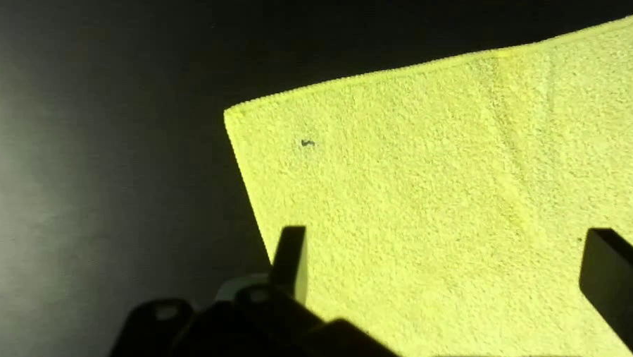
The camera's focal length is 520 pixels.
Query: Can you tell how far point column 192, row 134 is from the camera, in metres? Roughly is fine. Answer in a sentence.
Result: From the viewpoint of this photo, point column 192, row 134 is 0.33 m away.
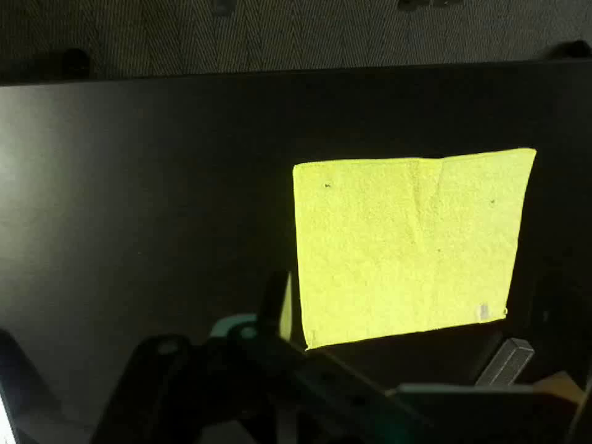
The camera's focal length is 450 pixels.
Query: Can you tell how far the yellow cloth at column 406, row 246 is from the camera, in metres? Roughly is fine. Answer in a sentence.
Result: From the viewpoint of this photo, the yellow cloth at column 406, row 246 is 0.69 m away.
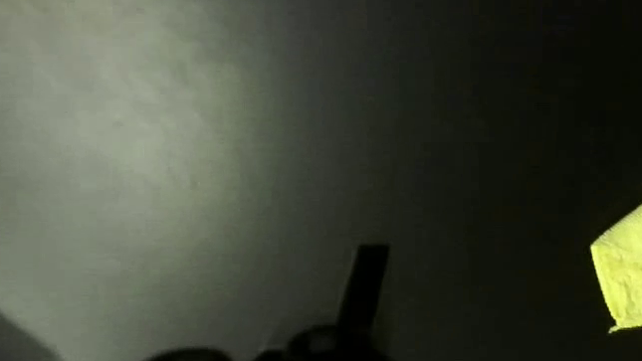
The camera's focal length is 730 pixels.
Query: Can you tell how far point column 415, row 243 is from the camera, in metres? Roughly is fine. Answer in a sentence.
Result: From the viewpoint of this photo, point column 415, row 243 is 0.48 m away.
